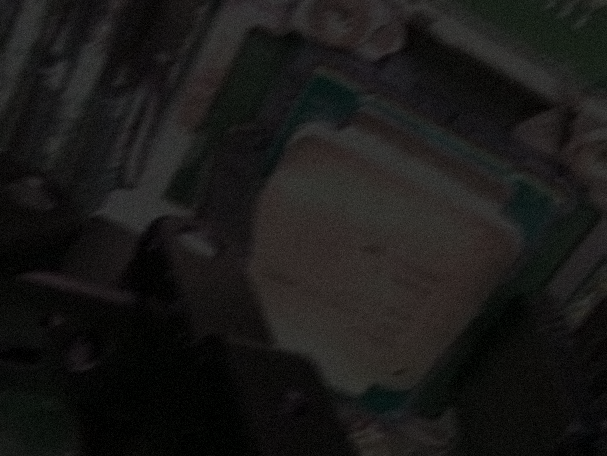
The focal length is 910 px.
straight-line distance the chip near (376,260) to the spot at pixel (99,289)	2.2 inches
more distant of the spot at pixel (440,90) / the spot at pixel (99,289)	the spot at pixel (440,90)
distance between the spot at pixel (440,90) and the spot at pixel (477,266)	1.1 inches
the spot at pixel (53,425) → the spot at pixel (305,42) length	3.6 inches
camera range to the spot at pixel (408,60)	5.5 inches
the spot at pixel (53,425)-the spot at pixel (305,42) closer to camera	the spot at pixel (305,42)
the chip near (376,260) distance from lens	5.8 inches
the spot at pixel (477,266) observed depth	5.8 inches
